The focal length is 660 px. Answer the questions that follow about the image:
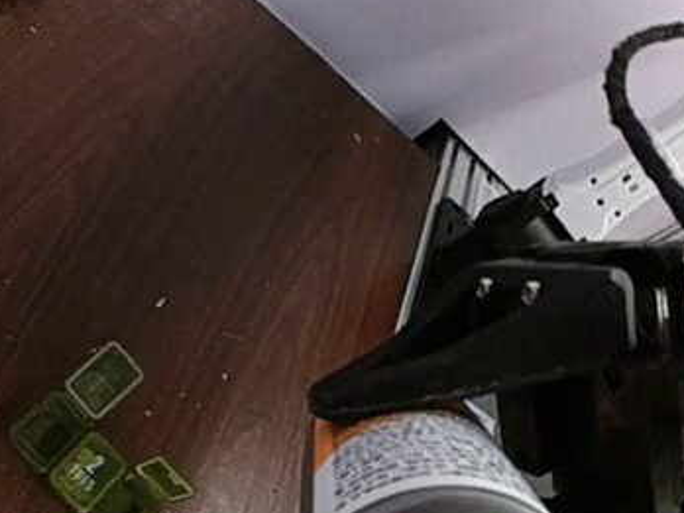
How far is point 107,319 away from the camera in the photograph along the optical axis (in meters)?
0.40

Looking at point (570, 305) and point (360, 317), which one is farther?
point (360, 317)

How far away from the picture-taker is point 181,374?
0.41 meters

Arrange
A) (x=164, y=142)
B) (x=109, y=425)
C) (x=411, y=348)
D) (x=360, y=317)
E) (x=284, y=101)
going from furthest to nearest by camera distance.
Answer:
(x=284, y=101) → (x=360, y=317) → (x=164, y=142) → (x=109, y=425) → (x=411, y=348)

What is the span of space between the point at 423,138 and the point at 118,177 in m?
0.42

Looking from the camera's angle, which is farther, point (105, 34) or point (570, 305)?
point (105, 34)

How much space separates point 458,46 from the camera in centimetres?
70.0

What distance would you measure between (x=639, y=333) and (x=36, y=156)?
1.278ft

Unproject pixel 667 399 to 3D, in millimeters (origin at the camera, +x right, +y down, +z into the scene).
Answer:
(86, 39, 158)

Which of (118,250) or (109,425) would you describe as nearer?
(109,425)

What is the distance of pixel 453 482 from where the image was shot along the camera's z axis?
0.10 meters

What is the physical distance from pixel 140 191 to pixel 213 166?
7.6cm

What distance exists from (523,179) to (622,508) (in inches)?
26.31

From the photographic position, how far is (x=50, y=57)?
45.4 centimetres

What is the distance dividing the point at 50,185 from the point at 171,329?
125 mm

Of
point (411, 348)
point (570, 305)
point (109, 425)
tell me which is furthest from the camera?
point (109, 425)

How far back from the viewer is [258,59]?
0.62 m

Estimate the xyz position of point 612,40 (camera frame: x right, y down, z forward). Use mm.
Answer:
(286, -235, 644)

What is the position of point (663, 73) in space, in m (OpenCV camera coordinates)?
(0.341, -0.199, 0.633)

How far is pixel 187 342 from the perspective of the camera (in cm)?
42.9

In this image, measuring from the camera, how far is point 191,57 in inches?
21.91

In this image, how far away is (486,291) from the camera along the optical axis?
18.4 centimetres

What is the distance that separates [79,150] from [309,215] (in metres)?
0.20
